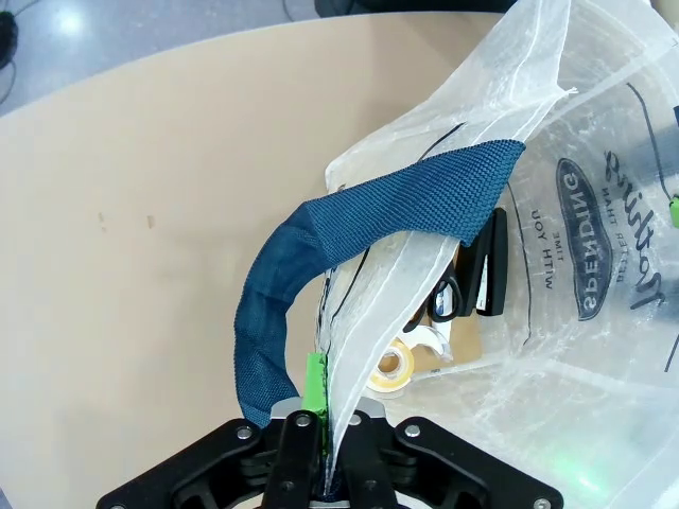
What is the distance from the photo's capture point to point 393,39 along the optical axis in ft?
1.316

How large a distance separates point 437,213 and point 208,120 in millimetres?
349

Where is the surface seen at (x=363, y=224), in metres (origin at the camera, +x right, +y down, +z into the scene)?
(0.005, -0.017, 0.125)

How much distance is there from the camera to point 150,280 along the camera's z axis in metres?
0.360

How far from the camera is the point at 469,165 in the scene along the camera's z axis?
0.100m

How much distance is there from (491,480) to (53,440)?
48.2 cm

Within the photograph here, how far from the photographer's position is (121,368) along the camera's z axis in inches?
13.87

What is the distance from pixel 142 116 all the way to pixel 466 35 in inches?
16.19

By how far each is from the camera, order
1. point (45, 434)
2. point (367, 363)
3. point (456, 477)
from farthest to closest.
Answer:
point (45, 434), point (367, 363), point (456, 477)

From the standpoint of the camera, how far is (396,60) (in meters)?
0.402

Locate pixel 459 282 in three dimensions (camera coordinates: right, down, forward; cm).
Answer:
(7.3, 0.5, 24.0)

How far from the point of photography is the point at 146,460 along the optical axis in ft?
1.164

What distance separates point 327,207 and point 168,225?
0.291 meters

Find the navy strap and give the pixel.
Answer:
(317, 233)

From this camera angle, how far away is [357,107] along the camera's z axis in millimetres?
395

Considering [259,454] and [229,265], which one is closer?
[259,454]

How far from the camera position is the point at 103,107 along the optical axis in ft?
1.133
